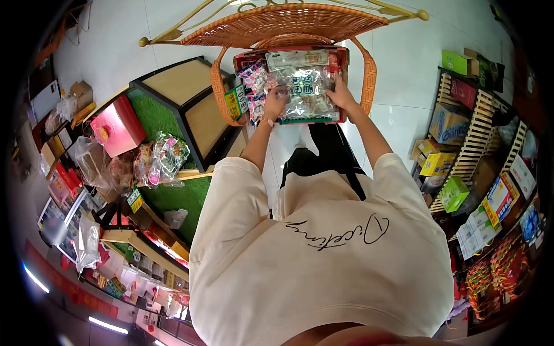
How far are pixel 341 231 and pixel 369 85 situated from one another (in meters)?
0.462

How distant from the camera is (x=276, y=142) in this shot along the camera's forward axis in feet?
4.587

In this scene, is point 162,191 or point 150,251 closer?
point 150,251

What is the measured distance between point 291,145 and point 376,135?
1.017 meters

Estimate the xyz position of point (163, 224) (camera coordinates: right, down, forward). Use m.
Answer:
(-0.853, 0.371, 1.037)

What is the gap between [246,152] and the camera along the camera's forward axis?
42.7 cm

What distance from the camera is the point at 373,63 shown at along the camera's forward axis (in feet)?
1.322

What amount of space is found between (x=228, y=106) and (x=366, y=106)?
47.4cm

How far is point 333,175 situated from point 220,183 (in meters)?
0.396

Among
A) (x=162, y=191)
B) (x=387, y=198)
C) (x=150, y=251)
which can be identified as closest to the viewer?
(x=387, y=198)

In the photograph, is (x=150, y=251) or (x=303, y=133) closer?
(x=150, y=251)

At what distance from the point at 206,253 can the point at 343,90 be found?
0.542 metres

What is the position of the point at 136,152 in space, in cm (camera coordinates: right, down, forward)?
(-82.1, -12.3, 74.7)

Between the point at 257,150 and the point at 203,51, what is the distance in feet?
4.136

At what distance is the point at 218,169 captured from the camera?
34.7 centimetres

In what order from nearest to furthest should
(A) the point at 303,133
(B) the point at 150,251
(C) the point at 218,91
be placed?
(C) the point at 218,91 < (B) the point at 150,251 < (A) the point at 303,133

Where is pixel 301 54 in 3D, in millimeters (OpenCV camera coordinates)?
(70, -405, 496)

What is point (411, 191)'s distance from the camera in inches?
9.89

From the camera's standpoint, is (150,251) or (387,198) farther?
(150,251)

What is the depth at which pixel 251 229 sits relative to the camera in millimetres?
308

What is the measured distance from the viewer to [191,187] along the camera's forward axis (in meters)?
0.862

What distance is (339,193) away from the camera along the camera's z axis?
523 millimetres

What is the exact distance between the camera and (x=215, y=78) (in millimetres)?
486
